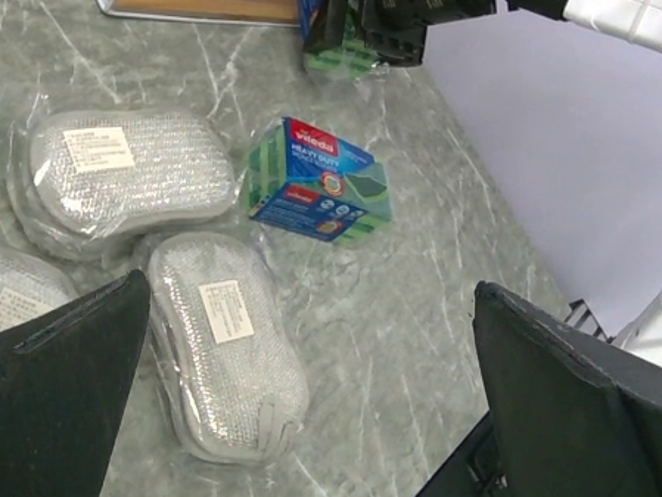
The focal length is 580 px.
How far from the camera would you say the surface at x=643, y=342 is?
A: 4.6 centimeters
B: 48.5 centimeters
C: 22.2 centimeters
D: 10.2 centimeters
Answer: B
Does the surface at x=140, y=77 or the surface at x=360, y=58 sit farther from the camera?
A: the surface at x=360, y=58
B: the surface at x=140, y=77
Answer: A
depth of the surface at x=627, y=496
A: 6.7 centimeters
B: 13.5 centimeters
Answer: A
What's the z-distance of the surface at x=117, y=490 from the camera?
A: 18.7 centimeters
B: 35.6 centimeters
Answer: B
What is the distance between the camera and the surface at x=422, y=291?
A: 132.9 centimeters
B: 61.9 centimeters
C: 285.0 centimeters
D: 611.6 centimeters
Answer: B
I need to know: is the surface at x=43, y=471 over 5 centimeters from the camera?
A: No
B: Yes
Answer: B
